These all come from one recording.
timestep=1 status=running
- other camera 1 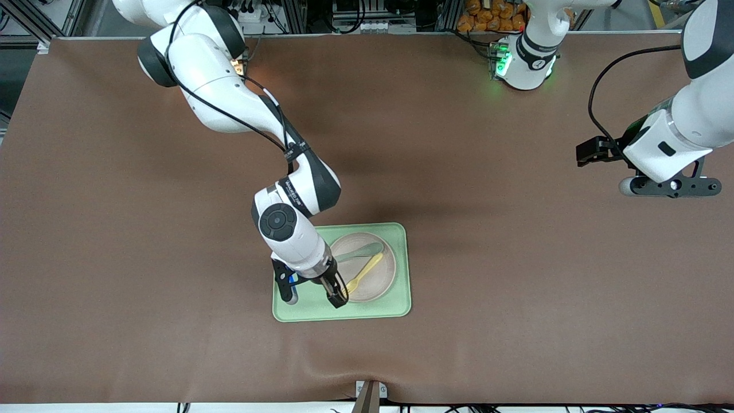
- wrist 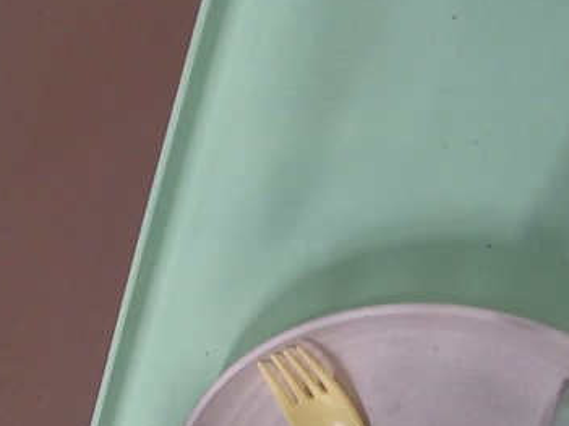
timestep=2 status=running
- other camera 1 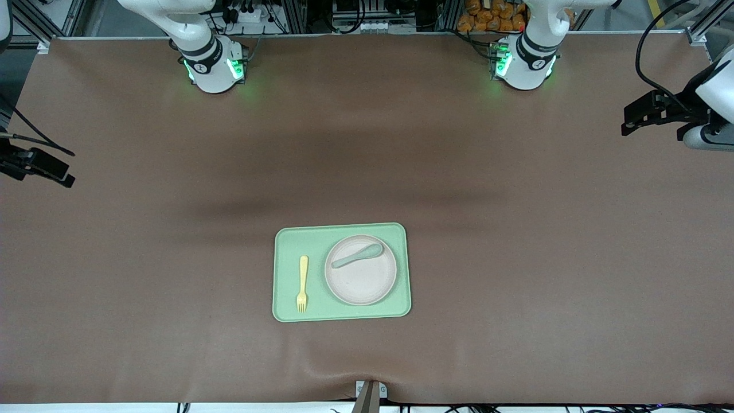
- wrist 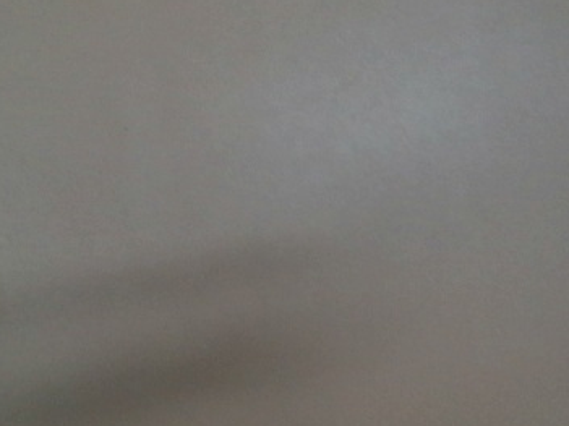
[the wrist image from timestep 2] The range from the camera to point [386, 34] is 574 mm.
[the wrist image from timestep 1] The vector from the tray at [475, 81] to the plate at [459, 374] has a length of 99 mm.
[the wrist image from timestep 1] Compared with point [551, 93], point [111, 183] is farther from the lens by 52 mm.
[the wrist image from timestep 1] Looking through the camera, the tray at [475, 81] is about 197 mm away.
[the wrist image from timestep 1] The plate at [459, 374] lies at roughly 214 mm from the camera.
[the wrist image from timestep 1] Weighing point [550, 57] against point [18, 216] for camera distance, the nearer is point [550, 57].
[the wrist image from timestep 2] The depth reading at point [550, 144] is 576 mm.
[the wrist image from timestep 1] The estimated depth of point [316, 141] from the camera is 216 mm.
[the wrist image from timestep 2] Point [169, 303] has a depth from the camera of 593 mm.
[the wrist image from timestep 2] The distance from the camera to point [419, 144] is 579 mm.
